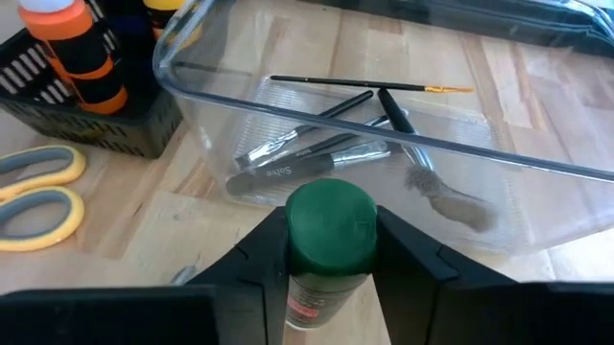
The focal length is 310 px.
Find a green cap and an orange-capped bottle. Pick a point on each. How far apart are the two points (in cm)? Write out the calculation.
Green cap: pixel (331, 209), depth ≈ 9.4 cm
Orange-capped bottle: pixel (59, 20), depth ≈ 17.4 cm
Difference in the image plane ≈ 17.5 cm
Depth difference = 17.4 - 9.4 = 8.0 cm
Distance = √(difference in the image plane² + depth difference²) = √(17.5² + 8.0²) = 19.2 cm
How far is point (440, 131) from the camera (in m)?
0.26
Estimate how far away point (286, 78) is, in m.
0.28
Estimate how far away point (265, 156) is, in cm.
22.0
